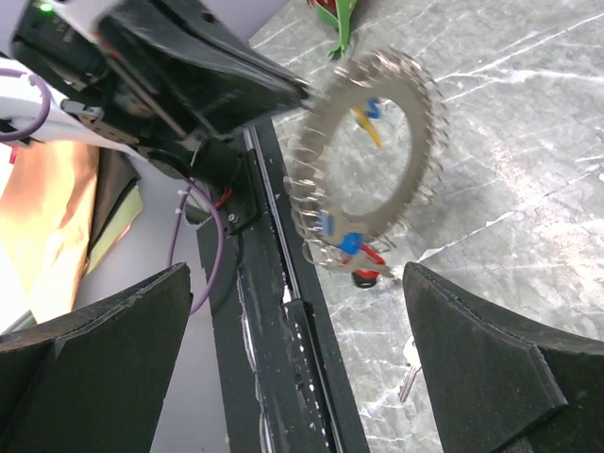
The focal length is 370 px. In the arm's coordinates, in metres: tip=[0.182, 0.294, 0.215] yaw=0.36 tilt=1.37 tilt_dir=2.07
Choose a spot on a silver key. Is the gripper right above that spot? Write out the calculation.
Silver key: pixel (406, 389)
Going straight down, the gripper lands at: (448, 337)
Offset right in the image ≈ -0.041 m
Offset up in the image ≈ -0.037 m
Image right, in the arm's axes = (cos(yaw), sin(yaw)) = (cos(0.36), sin(0.36)) = (0.936, 0.352)
Image up, in the arm's axes = (-sin(yaw), cos(yaw)) = (-0.352, 0.936)
Move = offset right × image right + offset up × image up = -0.041 × (0.936, 0.352) + (-0.037) × (-0.352, 0.936) = (-0.025, -0.049) m
Goal = tip + move = (0.182, 0.294) + (-0.025, -0.049) = (0.157, 0.245) m
Length of the move = √((-0.025)² + (-0.049)²) = 0.055 m
Lined up (within 0.02 m)? 0.055 ≥ 0.02, so no
